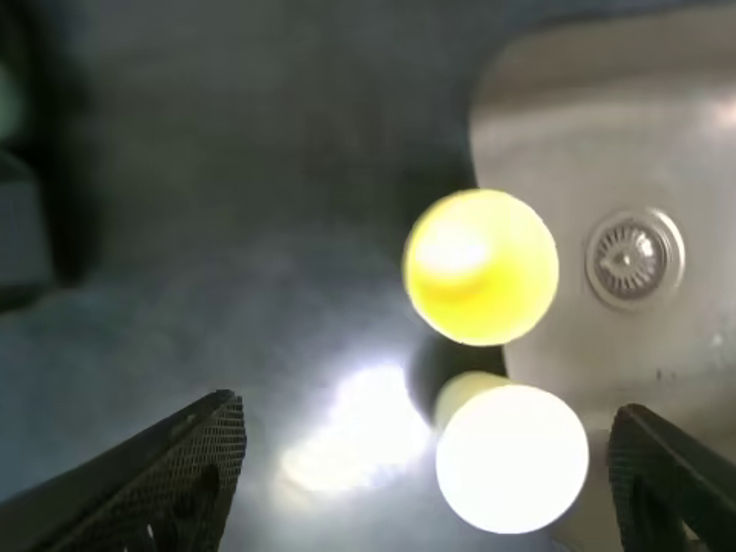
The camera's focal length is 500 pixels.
How far does the camera sit from the white cup at (512, 457)? Answer in a sentence.
=> It's about 9.2 inches away.
Is pixel (54, 451) less than 6.6 inches out from the lens?
=> No.
how far away is pixel (374, 109) from the camera in this shot
Tell me briefly.
=> Depth: 13.0 inches.
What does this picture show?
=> Seen from above, a bright yellow cup and a glaring white cup-like object stand on a dark, shiny surface beside a metal sink, with dark gripper fingers at the bottom edges.
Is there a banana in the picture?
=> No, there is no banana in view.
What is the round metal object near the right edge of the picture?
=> It is a drain strainer.
So how far away from us is pixel (328, 276) in this picture? Tell me briefly.
=> Roughly 12.8 inches from the viewpoint.
